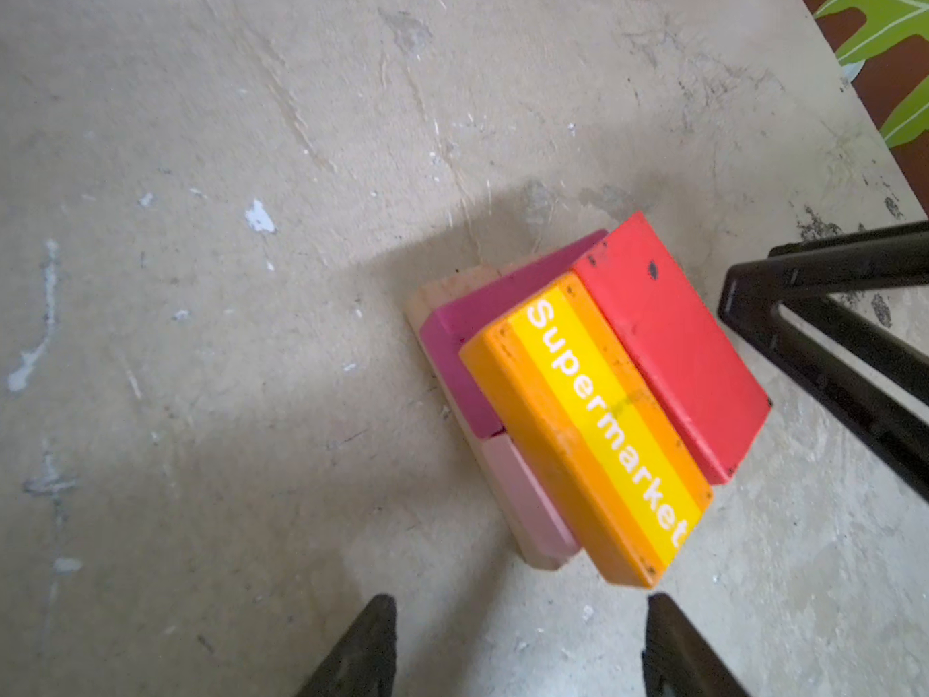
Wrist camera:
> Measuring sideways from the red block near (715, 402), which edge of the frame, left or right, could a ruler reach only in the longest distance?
Left.
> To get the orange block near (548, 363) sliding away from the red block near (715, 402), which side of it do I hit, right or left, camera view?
Right.
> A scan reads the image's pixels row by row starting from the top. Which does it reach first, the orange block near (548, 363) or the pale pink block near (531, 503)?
The orange block.
